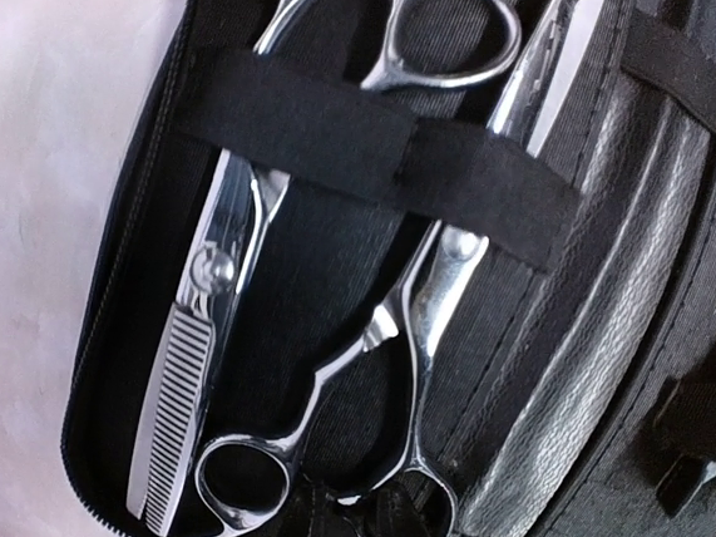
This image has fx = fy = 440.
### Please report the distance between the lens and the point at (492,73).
The point at (492,73) sits about 0.072 meters away.

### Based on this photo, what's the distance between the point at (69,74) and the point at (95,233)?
Best guess: 0.041 meters.

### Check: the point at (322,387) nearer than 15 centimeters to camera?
yes

